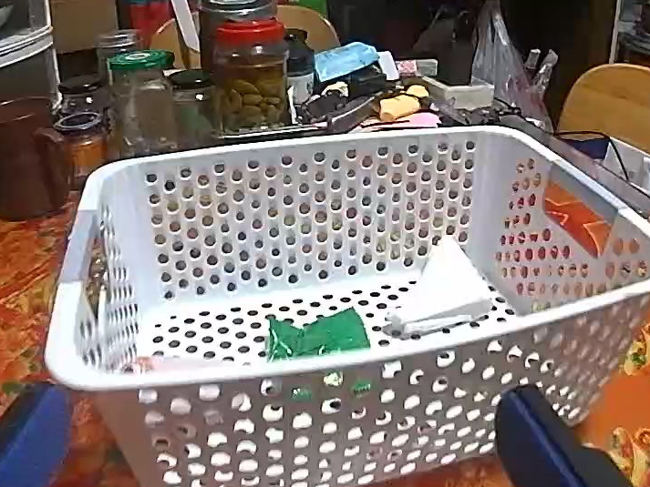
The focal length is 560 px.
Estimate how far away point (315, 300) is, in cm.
40.6
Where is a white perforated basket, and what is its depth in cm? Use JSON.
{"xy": [188, 249], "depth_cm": 39.0}
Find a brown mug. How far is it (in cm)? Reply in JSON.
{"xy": [25, 158], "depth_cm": 51.9}
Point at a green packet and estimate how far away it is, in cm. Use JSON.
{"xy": [340, 331], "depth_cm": 35.8}
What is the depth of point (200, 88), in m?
0.604
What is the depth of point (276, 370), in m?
0.191
